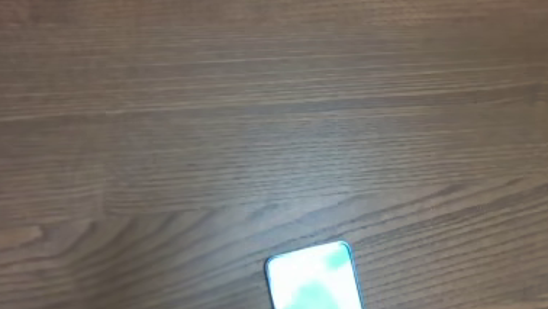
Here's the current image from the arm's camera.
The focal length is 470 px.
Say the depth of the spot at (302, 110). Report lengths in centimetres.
44.5 cm from the camera.

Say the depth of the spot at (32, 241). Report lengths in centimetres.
39.0 cm from the camera.

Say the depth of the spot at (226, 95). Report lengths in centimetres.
44.0 cm from the camera.

